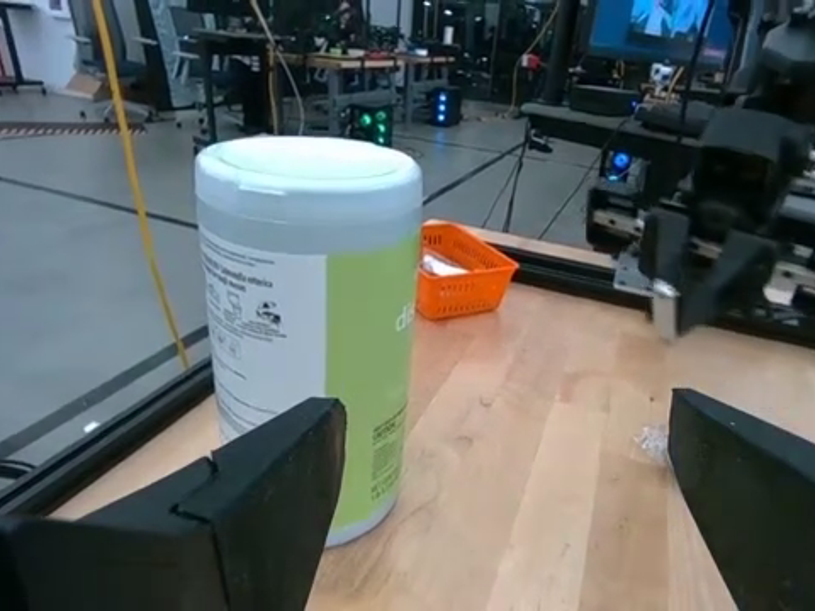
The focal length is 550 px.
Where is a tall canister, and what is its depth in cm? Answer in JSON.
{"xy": [308, 201], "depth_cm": 22.5}
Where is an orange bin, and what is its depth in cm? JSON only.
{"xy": [467, 294], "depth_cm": 58.1}
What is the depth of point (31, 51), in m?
5.396
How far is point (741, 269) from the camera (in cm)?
33.8
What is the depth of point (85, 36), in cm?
517.5
